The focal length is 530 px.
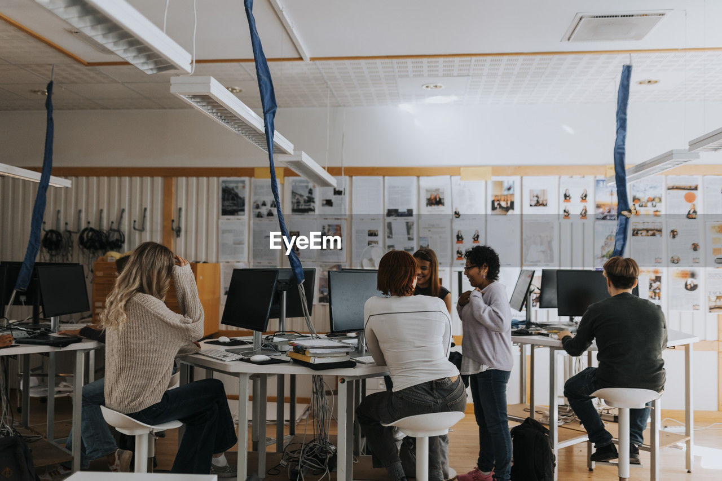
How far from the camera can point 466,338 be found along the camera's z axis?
332cm

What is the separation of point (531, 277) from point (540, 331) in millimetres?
570

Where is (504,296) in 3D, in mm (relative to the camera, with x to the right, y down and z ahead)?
(869, 338, 3223)

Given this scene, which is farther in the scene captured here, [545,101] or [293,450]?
[545,101]

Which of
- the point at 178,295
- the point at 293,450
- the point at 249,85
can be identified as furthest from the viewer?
the point at 249,85

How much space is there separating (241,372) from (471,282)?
1.55 m

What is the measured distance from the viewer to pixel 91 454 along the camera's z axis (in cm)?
330

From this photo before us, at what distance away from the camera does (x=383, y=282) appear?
2855 millimetres

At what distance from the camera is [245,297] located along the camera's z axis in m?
3.38

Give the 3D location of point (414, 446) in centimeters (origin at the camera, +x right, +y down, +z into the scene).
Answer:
(35, 133, 343)

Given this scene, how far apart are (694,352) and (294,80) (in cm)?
469

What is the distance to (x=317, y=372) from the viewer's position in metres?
2.88

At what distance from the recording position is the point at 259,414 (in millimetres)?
3436

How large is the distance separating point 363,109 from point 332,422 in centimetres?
320

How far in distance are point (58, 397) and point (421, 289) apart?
4029mm

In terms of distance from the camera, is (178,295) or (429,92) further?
(429,92)

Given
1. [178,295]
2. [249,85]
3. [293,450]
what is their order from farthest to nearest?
[249,85] > [293,450] > [178,295]

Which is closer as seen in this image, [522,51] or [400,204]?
[522,51]

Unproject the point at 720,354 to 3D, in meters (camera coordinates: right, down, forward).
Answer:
(3.52, 1.12, 5.22)

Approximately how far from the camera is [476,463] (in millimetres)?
3729

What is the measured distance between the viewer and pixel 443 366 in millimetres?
2729

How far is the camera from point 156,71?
6.89ft

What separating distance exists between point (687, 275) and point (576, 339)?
9.56 feet
